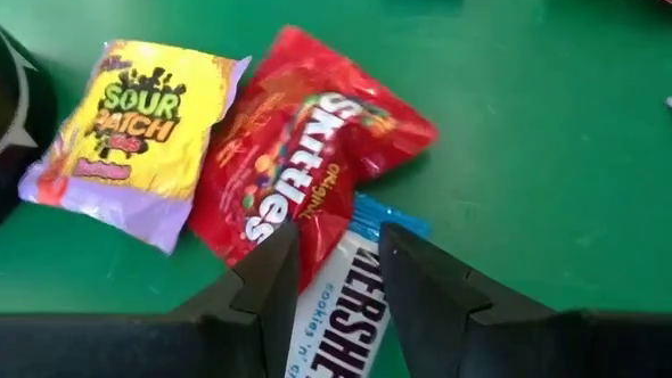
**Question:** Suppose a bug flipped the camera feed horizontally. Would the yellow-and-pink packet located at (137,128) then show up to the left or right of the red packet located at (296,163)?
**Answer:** Right

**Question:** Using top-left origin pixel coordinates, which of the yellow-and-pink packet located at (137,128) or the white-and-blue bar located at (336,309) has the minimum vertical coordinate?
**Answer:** The yellow-and-pink packet

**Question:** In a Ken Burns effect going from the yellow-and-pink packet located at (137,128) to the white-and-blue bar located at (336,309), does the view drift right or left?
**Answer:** Right

